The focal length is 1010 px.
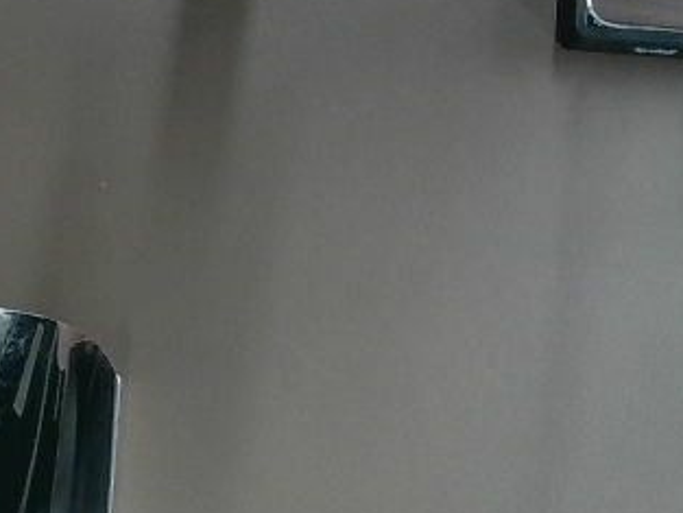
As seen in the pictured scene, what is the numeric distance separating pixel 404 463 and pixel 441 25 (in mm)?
162

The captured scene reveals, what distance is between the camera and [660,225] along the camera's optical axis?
1.281 ft

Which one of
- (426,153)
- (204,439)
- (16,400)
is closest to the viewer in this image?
(16,400)

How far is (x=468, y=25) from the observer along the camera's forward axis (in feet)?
1.267

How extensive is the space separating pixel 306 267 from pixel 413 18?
0.100 metres

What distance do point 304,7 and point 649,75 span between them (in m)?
0.131

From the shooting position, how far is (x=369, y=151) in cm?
37.6

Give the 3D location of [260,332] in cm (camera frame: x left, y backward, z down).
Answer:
(2.9, -36.2, 2.8)

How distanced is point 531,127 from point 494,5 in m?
0.047

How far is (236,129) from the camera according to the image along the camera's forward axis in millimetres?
368

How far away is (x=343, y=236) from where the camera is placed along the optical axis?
0.371 meters

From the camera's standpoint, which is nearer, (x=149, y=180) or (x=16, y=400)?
(x=16, y=400)

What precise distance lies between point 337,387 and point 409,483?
0.043 metres

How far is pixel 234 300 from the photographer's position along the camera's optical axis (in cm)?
36.2

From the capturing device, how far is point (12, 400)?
0.330m

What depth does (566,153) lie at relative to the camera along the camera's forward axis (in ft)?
1.271

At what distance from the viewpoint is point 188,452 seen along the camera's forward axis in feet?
1.163

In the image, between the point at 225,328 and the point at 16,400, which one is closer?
the point at 16,400

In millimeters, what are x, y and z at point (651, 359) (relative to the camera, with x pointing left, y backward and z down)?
(-113, -385, 38)

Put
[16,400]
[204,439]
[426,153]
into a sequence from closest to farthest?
[16,400] < [204,439] < [426,153]

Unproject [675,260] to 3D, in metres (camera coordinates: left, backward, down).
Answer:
(-0.122, -0.390, 0.002)
